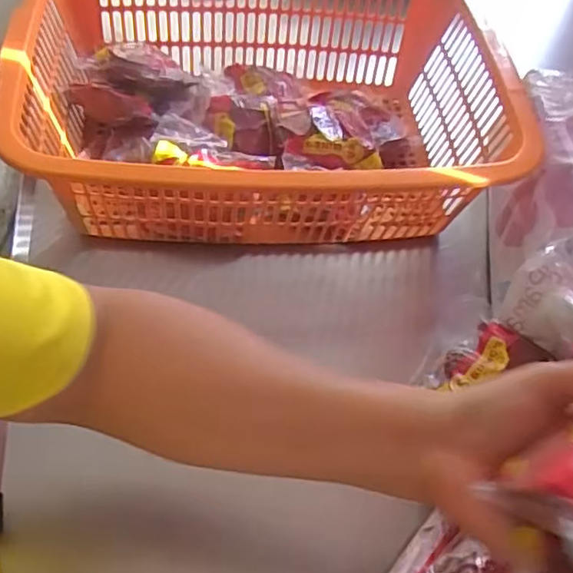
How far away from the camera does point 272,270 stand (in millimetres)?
717

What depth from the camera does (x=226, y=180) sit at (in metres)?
0.524

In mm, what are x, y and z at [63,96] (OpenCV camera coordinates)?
(-254, -218, 674)

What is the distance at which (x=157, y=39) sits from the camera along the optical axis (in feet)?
2.547

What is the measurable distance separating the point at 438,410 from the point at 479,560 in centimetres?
20.9

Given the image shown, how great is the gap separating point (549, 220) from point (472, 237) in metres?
0.095

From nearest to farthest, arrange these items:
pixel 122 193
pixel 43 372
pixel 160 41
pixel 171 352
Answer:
pixel 43 372 < pixel 171 352 < pixel 122 193 < pixel 160 41

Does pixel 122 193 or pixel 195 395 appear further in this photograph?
pixel 122 193

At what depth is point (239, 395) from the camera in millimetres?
339

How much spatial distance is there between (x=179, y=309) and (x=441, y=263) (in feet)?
1.462

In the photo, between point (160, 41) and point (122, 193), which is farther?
point (160, 41)

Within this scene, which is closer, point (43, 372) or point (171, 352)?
point (43, 372)

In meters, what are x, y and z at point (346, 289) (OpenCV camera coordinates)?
(0.070, 0.002, 0.712)

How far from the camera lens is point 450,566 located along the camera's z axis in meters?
0.470

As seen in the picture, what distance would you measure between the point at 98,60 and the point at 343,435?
560 mm

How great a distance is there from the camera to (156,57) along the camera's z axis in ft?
2.274

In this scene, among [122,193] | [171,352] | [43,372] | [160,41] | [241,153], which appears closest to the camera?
[43,372]

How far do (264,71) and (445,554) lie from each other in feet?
2.003

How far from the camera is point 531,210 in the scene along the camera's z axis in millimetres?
650

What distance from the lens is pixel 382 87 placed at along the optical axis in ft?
2.799

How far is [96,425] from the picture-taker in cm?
36.2

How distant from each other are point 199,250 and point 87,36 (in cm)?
32.9

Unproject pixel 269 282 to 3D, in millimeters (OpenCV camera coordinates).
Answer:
(-21, -7, 721)
